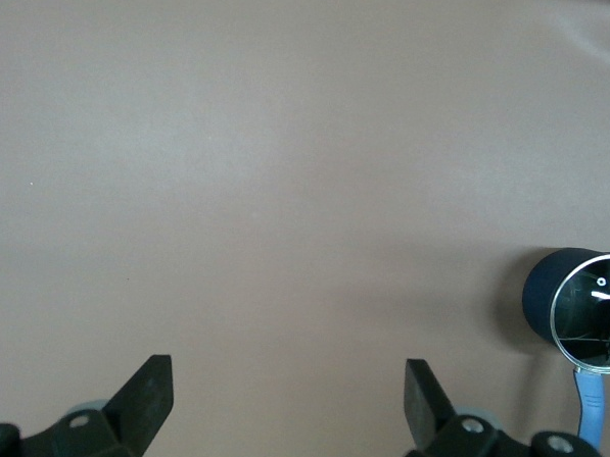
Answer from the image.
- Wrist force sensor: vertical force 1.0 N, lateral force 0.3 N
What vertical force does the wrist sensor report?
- 1.0 N
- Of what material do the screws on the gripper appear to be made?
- Metal
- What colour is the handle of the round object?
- Blue
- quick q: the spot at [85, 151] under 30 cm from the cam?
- no
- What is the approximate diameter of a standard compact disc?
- 12 centimetres
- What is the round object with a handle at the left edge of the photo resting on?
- It is at the right edge, resting on a plain pale surface.
